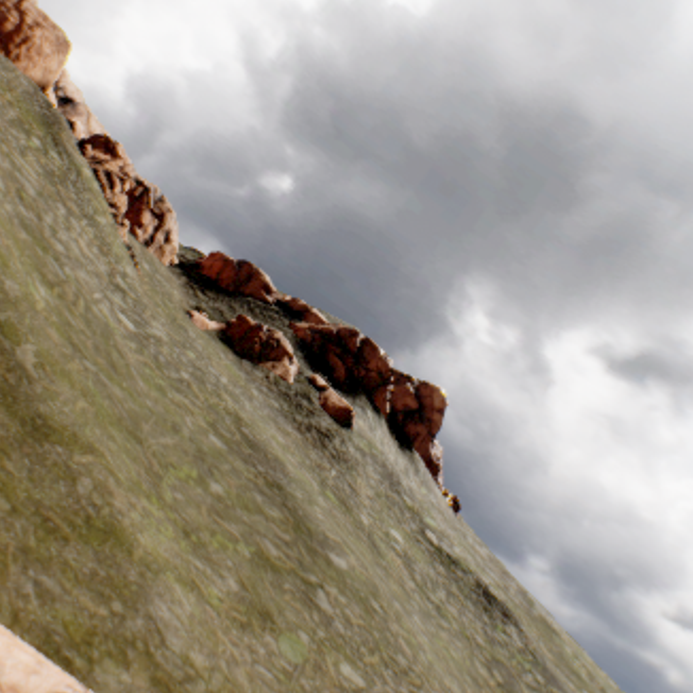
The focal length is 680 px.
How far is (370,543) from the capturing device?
1491 inches

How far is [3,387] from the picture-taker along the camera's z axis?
17622mm

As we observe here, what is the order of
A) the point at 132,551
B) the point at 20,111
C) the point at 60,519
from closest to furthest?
the point at 60,519, the point at 132,551, the point at 20,111

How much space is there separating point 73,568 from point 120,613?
52.1 inches

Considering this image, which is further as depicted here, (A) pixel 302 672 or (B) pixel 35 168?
(B) pixel 35 168

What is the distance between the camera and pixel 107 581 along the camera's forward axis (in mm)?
15462

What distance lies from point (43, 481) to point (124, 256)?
92.5 ft

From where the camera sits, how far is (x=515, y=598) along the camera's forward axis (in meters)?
57.8

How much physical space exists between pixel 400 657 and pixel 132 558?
41.7ft

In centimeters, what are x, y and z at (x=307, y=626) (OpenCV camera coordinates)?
(-119, 825, 2234)

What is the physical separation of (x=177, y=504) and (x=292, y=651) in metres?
5.46

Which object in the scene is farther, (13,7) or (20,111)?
(13,7)

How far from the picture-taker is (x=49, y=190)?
3511 centimetres

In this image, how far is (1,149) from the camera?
103 ft

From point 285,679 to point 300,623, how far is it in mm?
3214

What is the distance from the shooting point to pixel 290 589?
23.6 meters

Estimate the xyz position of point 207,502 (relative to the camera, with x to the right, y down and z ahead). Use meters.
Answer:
(-4.75, 5.10, 24.42)

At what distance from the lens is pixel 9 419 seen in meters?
16.9

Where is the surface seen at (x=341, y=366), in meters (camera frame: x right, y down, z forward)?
(-0.47, 1.29, 59.05)

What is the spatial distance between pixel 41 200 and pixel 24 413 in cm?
1861

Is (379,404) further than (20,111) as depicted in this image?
Yes

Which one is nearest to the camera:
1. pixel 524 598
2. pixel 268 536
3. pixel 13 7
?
pixel 268 536

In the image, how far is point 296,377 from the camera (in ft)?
171
